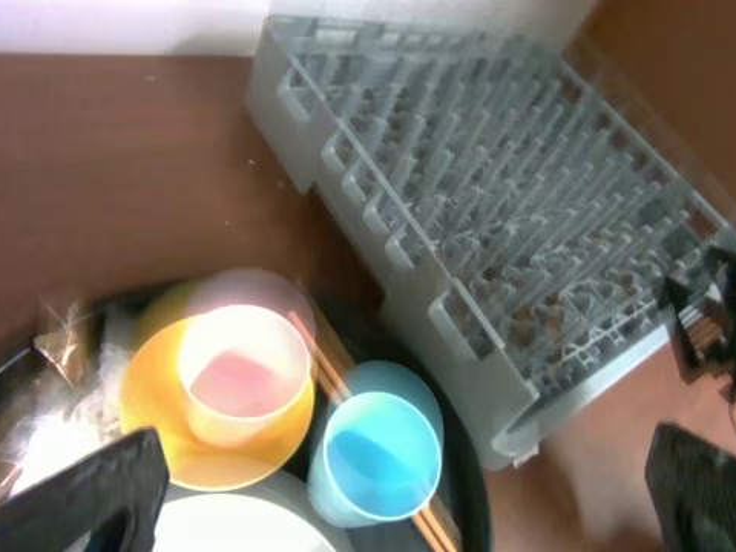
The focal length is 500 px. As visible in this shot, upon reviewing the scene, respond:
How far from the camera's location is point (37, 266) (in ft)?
1.290

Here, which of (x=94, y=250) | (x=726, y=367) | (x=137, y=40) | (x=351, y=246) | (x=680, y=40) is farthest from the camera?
(x=680, y=40)

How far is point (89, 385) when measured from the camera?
33.4 cm

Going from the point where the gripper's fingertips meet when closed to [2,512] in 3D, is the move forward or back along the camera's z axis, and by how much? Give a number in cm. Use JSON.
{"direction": "back", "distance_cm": 2.8}

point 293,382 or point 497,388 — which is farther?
point 497,388

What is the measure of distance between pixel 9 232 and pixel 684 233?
0.774 m

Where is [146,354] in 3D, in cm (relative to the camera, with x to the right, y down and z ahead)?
(-13.9, 5.0, 32.7)

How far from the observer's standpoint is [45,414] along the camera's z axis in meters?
0.325

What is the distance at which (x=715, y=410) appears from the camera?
54.6cm

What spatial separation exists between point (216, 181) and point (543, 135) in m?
0.481

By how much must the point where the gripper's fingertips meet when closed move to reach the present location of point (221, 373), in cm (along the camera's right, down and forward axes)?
(-9.1, 2.2, 20.0)

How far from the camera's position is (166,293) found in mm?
410

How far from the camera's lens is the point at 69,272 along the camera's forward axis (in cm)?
39.8

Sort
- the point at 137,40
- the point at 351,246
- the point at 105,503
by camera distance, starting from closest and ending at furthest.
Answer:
1. the point at 105,503
2. the point at 351,246
3. the point at 137,40

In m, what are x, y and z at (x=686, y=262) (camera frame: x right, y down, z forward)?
(0.456, -0.019, 0.674)

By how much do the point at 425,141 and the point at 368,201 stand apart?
0.221 meters

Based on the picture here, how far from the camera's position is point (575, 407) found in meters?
0.444

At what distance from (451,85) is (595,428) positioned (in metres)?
0.504

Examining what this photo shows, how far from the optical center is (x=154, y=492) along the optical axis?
9.5 cm

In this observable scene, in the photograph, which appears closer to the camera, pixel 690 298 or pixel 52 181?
pixel 690 298

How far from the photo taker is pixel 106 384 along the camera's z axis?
0.334m

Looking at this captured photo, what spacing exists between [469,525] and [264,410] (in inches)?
7.66

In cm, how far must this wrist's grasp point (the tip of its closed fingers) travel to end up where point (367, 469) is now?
26.7

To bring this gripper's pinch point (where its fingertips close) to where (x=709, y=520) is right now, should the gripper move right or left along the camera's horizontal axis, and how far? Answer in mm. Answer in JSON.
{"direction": "right", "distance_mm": 47}

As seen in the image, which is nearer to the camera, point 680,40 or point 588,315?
point 588,315

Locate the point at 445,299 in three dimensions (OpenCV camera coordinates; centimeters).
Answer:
(6.5, 2.0, 40.9)

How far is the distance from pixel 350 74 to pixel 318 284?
0.306m
